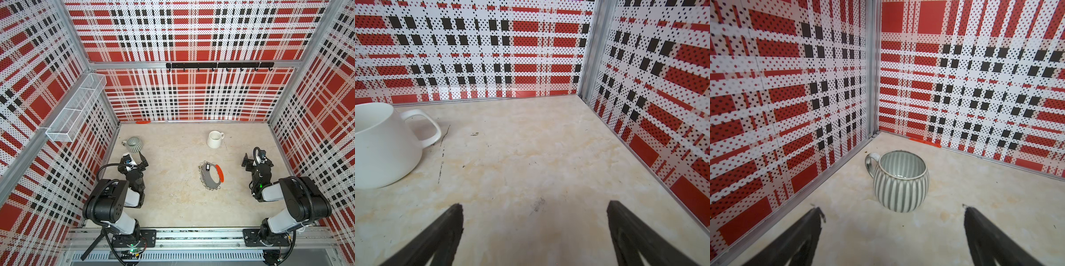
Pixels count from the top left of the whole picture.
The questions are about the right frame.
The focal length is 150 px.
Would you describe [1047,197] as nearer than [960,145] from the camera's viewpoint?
Yes

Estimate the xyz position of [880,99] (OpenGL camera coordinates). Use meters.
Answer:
(-0.024, 0.118, -0.562)

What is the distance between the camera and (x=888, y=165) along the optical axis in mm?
301

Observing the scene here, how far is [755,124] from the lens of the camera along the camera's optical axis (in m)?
0.253

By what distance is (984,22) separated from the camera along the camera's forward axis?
1.204 feet

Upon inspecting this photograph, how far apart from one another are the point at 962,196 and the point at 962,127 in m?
0.246

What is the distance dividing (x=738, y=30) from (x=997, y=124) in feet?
1.960

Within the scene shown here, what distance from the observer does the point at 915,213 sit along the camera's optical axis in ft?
0.886

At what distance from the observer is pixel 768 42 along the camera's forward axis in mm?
242

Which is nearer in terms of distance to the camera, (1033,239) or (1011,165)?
(1033,239)

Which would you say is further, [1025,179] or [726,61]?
[1025,179]

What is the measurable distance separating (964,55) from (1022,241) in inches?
16.09

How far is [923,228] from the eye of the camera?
0.813ft

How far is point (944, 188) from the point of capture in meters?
0.327

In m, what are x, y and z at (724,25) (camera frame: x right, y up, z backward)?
(-0.206, 0.127, -0.197)

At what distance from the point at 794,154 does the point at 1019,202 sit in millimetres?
483

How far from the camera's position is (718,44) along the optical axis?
196mm
